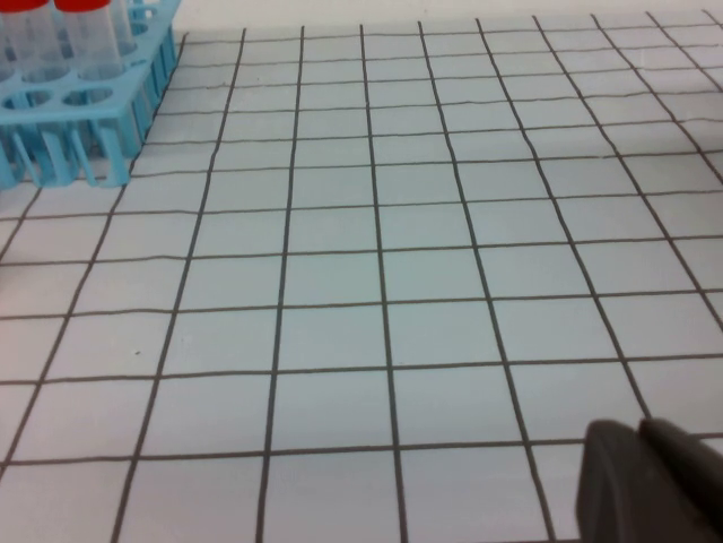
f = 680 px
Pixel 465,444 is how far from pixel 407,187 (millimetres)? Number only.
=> 169
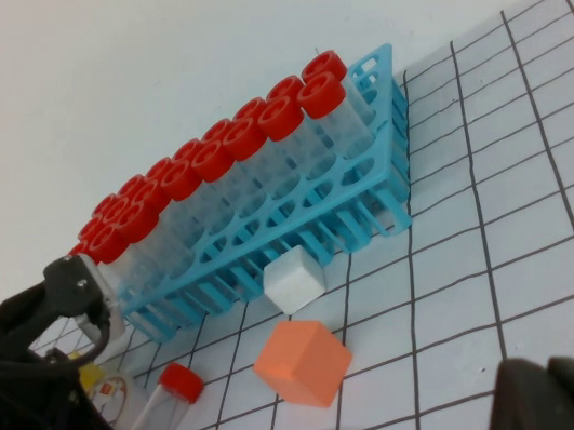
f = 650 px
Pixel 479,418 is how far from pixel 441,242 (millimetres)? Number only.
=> 125
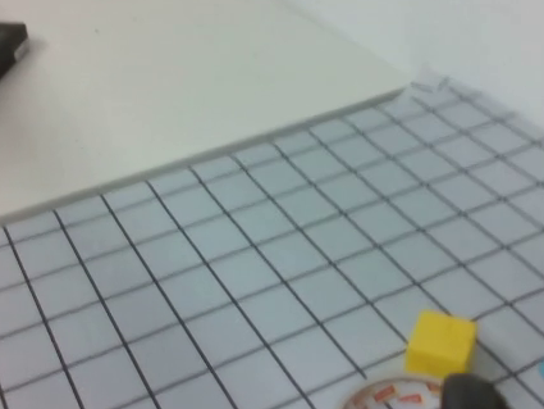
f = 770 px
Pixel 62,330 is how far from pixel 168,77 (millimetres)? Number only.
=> 371
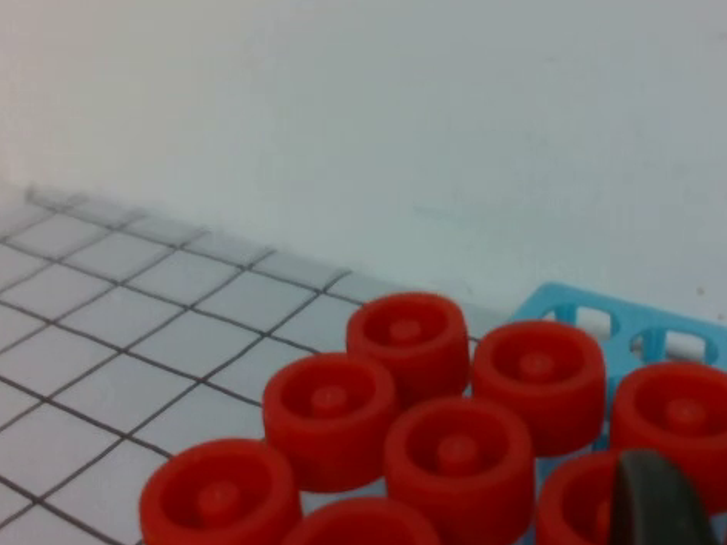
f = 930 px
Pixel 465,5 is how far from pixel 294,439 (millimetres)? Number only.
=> 195
